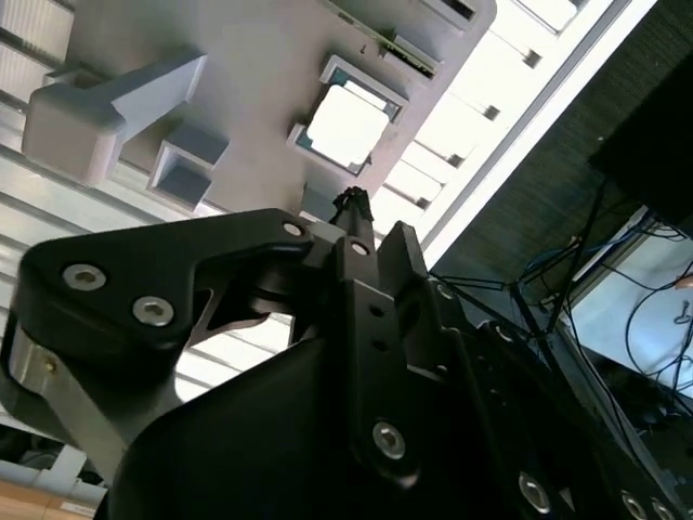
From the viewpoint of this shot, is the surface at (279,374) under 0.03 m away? no
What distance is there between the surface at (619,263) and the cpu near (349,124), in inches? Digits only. 47.0
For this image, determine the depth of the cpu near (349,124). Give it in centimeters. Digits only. 27.3
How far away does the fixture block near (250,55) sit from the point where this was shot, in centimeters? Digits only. 26.6
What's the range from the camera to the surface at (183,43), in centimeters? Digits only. 26.3
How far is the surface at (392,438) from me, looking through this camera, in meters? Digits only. 0.066
